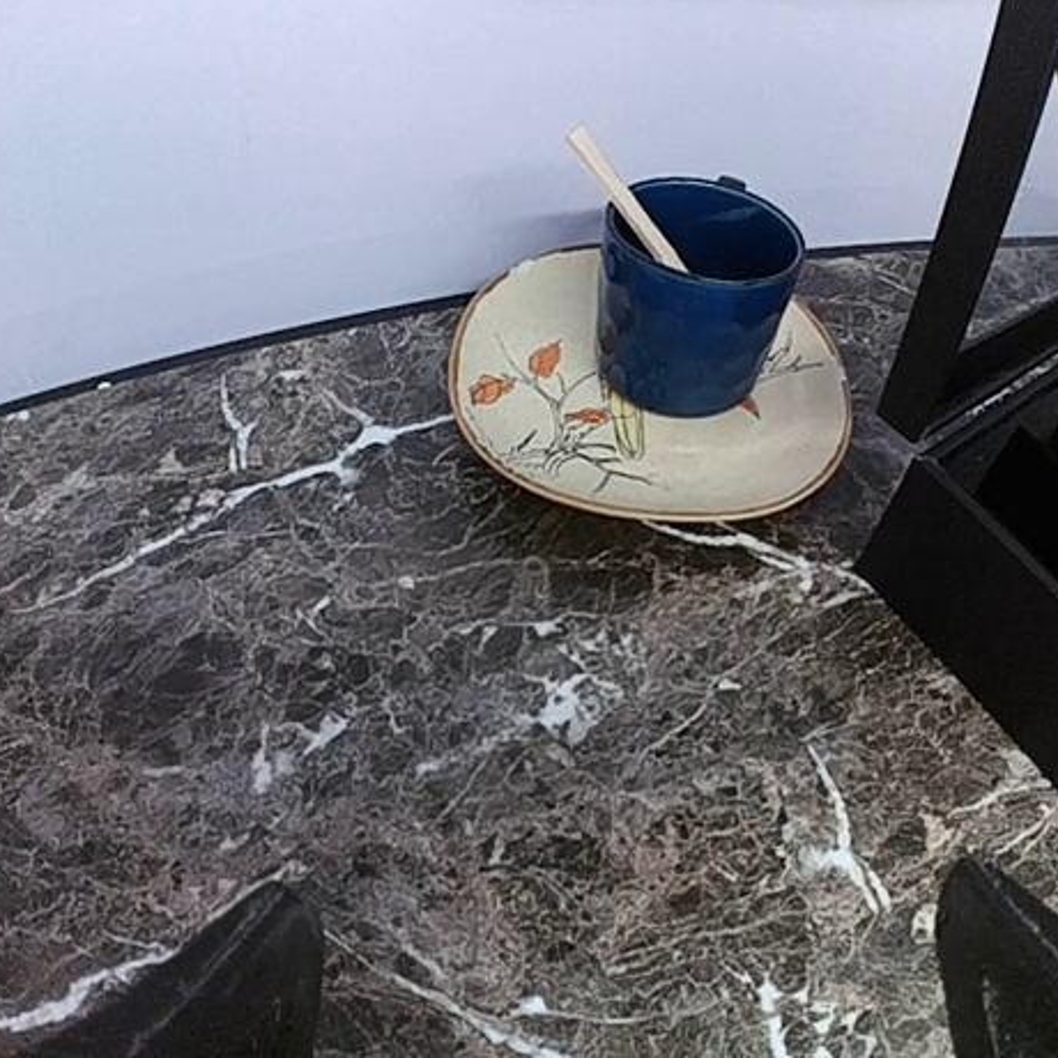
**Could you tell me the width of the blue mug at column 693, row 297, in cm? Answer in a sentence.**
Width-wise, the blue mug at column 693, row 297 comes in at 8.3 cm.

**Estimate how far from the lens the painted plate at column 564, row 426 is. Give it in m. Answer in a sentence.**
The painted plate at column 564, row 426 sits 0.367 m from the camera.

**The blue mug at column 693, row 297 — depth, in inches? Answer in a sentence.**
The distance between the lens and the blue mug at column 693, row 297 is 12.2 in.

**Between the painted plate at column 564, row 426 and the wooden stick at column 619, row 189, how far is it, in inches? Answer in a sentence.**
Measured point to point, the wooden stick at column 619, row 189 and the painted plate at column 564, row 426 are 4.4 in apart.

